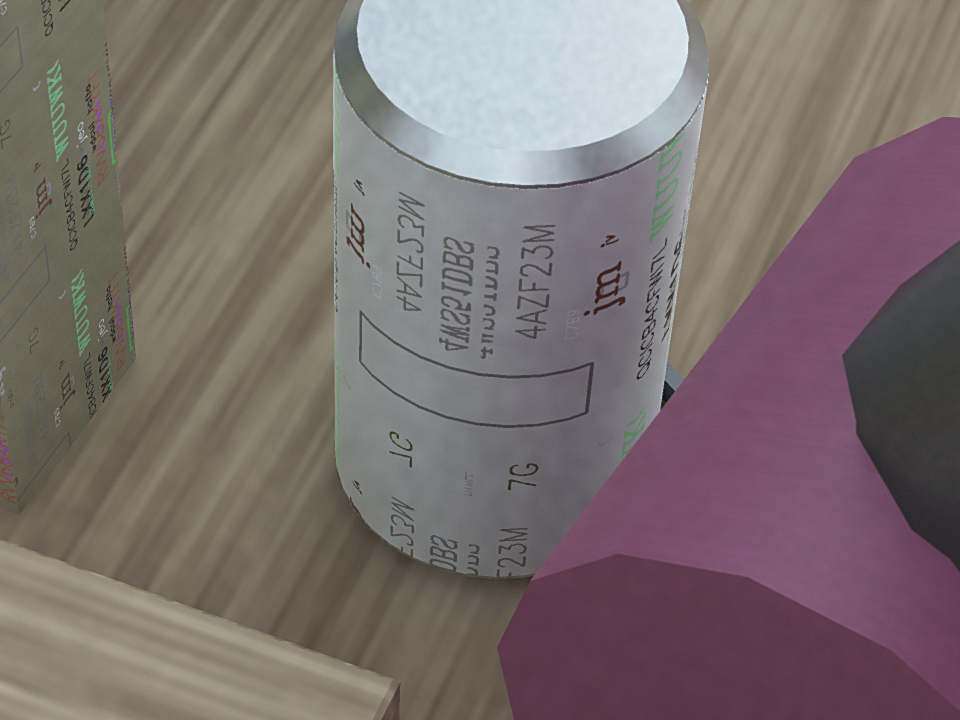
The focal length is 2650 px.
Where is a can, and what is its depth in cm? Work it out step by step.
Pixel: (504, 260)
Endpoints: (334, 289), (677, 289)
Apparent size = 677 − 334 = 343 px
Actual size ≈ 6.4 cm
Depth = focal length × actual size / apparent size = 2650 × 6.4 / 343 = 49.4 cm
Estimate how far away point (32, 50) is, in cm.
47.1
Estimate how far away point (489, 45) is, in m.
0.46
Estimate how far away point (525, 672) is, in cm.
40.3
